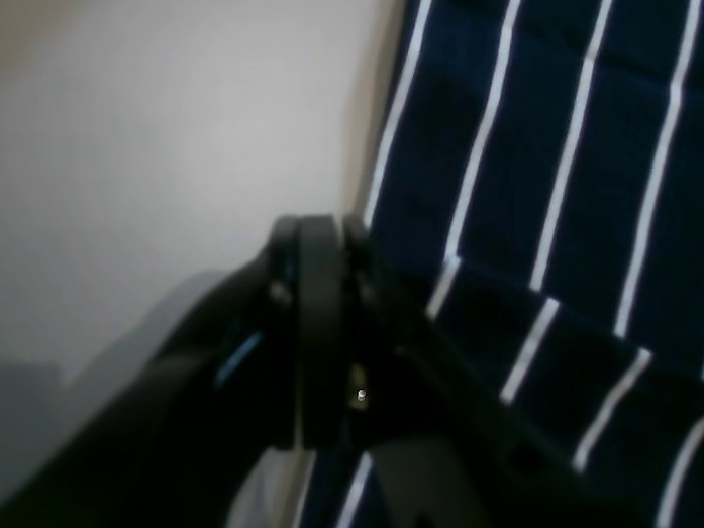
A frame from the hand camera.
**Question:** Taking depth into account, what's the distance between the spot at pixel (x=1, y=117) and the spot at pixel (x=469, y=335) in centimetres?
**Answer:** Around 15.2 cm.

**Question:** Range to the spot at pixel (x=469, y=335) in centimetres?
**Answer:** Maybe 15.6 cm.

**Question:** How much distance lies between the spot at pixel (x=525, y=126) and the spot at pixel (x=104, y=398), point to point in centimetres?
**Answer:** I get 14.4 cm.

